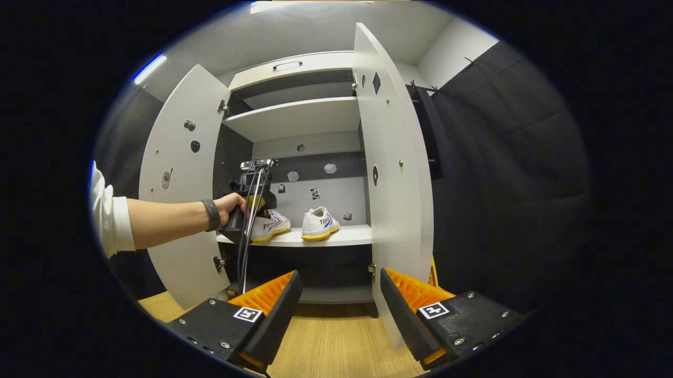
real distance the point at x=327, y=308 to the point at x=405, y=177 (centimeters): 56.4
more distant of the point at x=327, y=308 / the point at x=384, y=101: point at x=327, y=308
the point at x=405, y=177 camera depth (centimeters): 17.5
depth of the point at x=371, y=184 (centimeters): 36.1
camera depth of the point at x=203, y=144 (centimeters): 36.2
depth to the point at x=411, y=169 (centimeters): 15.9
the point at x=459, y=265 camera range (centimeters): 68.8
